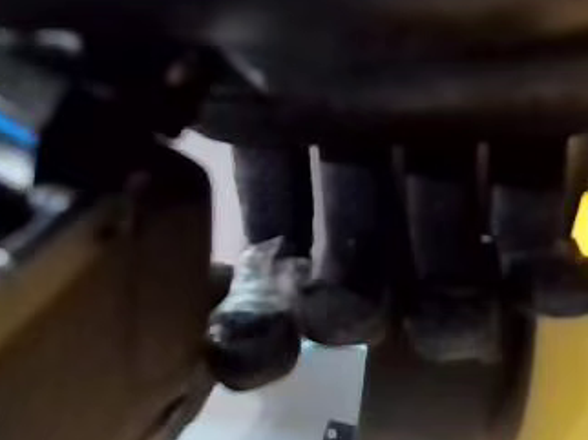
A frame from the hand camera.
How far are point 444,303 and point 457,101 from each other?
[1] 0.066 m
[2] 0.095 m
[3] 0.033 m
[4] 0.047 m
[4]
Find the depth of point 444,303.
[1] 0.063 m
[2] 0.099 m
[3] 0.157 m
[2]
Which is further off, point 389,362 or point 457,101?
[1] point 457,101
[2] point 389,362
[2]
